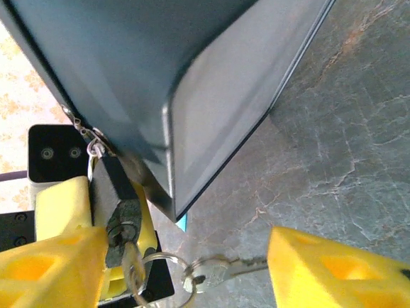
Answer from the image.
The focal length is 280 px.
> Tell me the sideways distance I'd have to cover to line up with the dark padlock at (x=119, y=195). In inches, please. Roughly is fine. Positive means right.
-1
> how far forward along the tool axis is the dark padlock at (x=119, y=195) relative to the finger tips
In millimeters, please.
7
